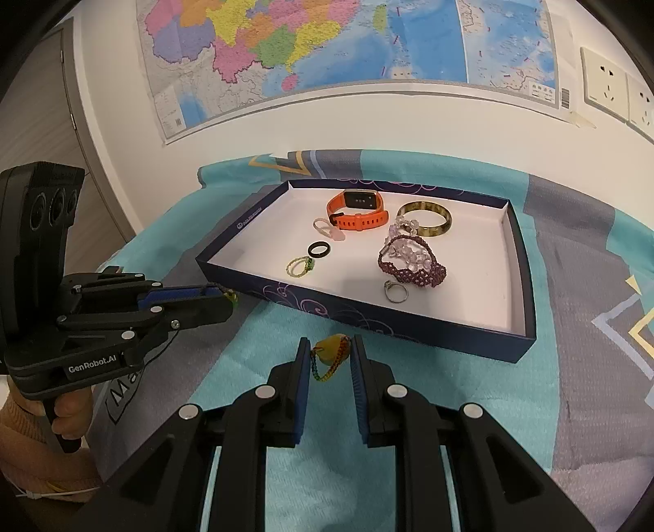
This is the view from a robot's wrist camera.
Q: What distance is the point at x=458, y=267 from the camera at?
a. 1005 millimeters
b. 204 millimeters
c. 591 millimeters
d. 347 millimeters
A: b
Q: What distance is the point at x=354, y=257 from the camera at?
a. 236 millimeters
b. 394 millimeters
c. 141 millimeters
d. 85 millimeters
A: a
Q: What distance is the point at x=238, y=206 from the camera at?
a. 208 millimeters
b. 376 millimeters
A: b
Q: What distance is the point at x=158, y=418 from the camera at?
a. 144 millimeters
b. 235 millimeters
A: a
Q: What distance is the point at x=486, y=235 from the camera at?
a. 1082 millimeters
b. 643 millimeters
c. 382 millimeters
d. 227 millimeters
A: d
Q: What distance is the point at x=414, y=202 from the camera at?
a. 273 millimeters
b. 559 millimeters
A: a
